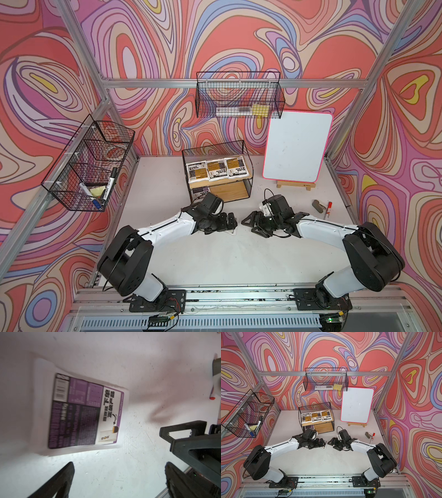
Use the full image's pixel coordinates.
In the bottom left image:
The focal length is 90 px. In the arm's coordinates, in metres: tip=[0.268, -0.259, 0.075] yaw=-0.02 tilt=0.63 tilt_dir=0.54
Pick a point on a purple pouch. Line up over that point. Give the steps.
Purple pouch: pixel (85, 413)
Going straight down, the gripper lands at: (98, 443)
Error right in the image ≈ -0.017 m
Error up in the image ≈ 0.047 m
Image right, in the arm's axes = (cos(yaw), sin(yaw)) = (cos(-0.02), sin(-0.02)) = (1.000, -0.020)
Image up, in the arm's axes = (-sin(yaw), cos(yaw)) = (0.020, 1.000)
Move = error right × image right + error up × image up = -0.017 × (1.000, -0.020) + 0.047 × (0.020, 1.000) = (-0.016, 0.047) m
Goal = tip + move = (0.268, -0.259) + (-0.016, 0.047) = (0.252, -0.212) m
Distance to move = √((-0.016)² + 0.047²) = 0.050 m
Lined up to begin with (within 0.02 m)? 0.050 ≥ 0.02, so no
